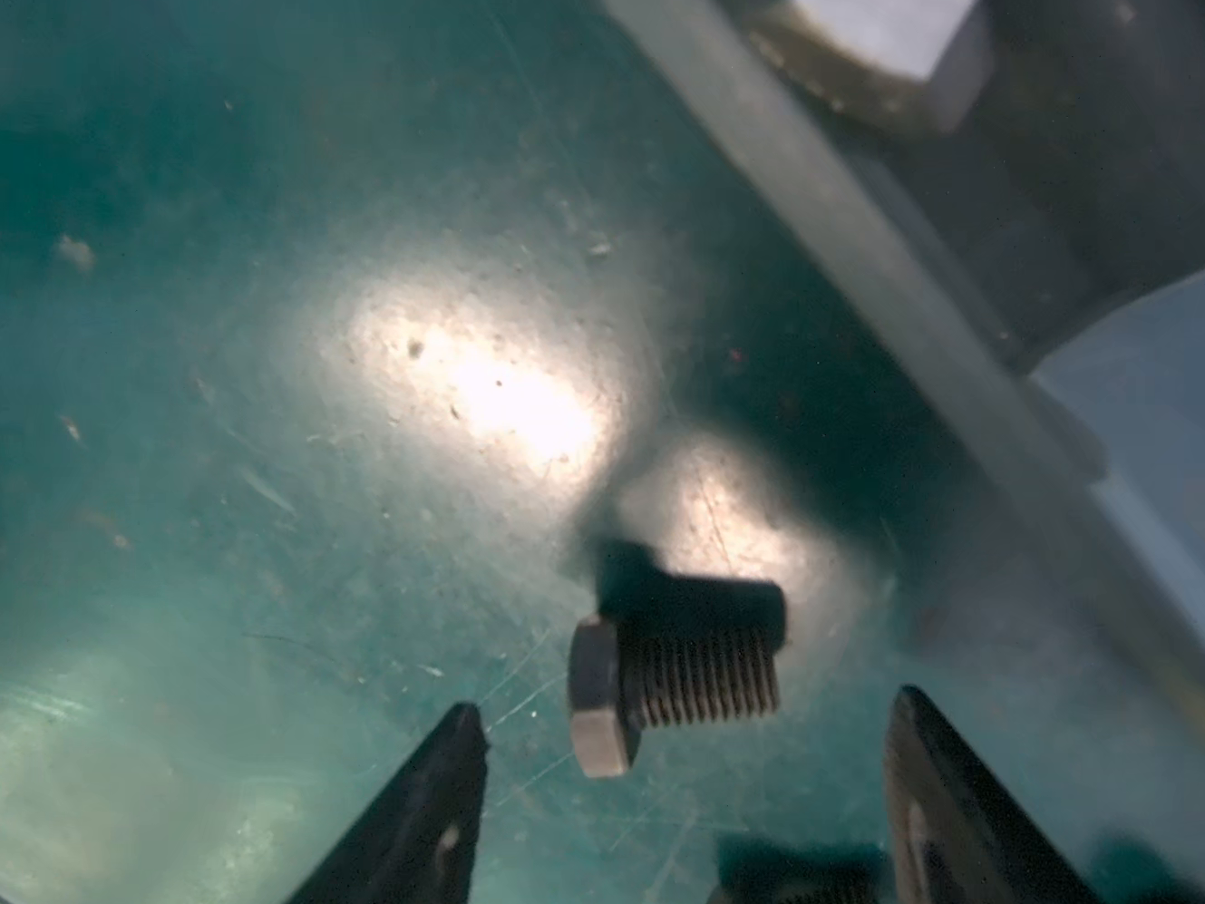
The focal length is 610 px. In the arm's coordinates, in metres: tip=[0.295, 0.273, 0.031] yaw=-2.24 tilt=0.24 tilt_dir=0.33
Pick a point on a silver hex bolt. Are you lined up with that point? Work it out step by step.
Silver hex bolt: at (875, 25)
Where the gripper would land: (670, 721)
Gap right in the image ≈ 0.021 m
Gap up in the image ≈ 0.091 m
Image right, in the arm's axes = (cos(yaw), sin(yaw)) = (cos(-2.24), sin(-2.24)) = (-0.620, -0.784)
Image up, in the arm's axes = (-sin(yaw), cos(yaw)) = (0.784, -0.620)
Move = gap right × image right + gap up × image up = 0.021 × (-0.620, -0.784) + 0.091 × (0.784, -0.620) = (0.058, -0.073) m
New position = tip + move = (0.295, 0.273) + (0.058, -0.073) = (0.353, 0.200) m
Distance to move = √(0.058² + (-0.073)²) = 0.093 m
Lined up (within 0.02 m)? 0.093 ≥ 0.02, so no
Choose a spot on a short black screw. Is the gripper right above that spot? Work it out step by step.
Short black screw: at (671, 684)
Where the gripper would land: (670, 721)
Gap right in the image ≈ 0.001 m
Gap up in the image ≈ 0.006 m
Image right, in the arm's axes = (cos(yaw), sin(yaw)) = (cos(-2.24), sin(-2.24)) = (-0.620, -0.784)
Image up, in the arm's axes = (-sin(yaw), cos(yaw)) = (0.784, -0.620)
Move = gap right × image right + gap up × image up = 0.001 × (-0.620, -0.784) + 0.006 × (0.784, -0.620) = (0.004, -0.005) m
New position = tip + move = (0.295, 0.273) + (0.004, -0.005) = (0.299, 0.268) m
Distance to move = √(0.004² + (-0.005)²) = 0.006 m
Lined up (within 0.02 m)? 0.006 < 0.02, so yes
